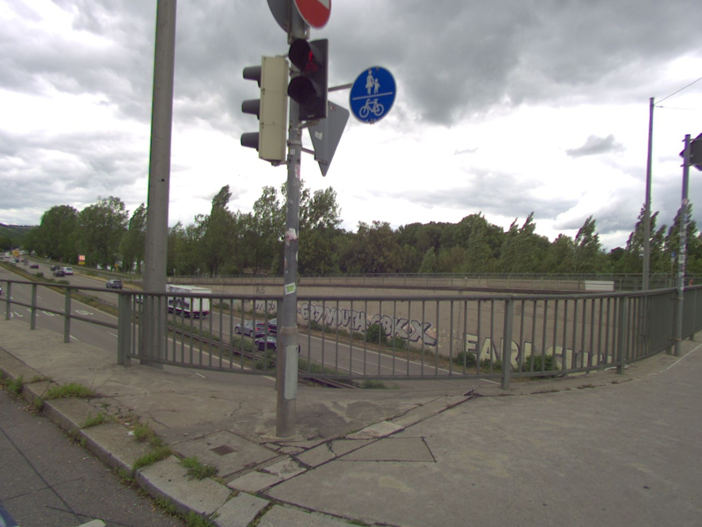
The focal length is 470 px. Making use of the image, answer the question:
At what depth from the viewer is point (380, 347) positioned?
4239cm

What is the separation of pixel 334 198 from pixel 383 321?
1513 inches

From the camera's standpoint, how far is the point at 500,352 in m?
35.6

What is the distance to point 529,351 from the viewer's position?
34.0 metres

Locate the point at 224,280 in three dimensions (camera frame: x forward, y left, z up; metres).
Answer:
(77.85, 21.23, -2.72)

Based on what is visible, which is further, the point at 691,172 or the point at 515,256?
the point at 515,256

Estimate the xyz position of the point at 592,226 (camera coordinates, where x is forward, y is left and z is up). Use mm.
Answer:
(42204, -21581, 3254)

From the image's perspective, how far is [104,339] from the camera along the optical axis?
38295 millimetres

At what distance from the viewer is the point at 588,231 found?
42076 mm

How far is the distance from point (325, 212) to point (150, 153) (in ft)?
236

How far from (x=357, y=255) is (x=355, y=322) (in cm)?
1341

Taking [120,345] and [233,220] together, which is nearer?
[120,345]

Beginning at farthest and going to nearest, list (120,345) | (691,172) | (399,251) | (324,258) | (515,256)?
(324,258), (399,251), (515,256), (120,345), (691,172)

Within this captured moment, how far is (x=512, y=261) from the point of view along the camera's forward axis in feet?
174

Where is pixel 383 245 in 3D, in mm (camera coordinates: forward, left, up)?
(58376, -3957, 2213)

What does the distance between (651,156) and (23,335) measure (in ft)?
107

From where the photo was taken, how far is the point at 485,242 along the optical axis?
49.2 meters

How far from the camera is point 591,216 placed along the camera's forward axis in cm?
4283

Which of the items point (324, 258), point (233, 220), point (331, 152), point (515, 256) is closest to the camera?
point (331, 152)

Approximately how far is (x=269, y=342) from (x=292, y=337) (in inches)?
151

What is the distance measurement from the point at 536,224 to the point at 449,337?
16088mm

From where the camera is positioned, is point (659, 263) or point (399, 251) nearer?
point (659, 263)

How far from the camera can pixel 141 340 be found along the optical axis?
39249mm
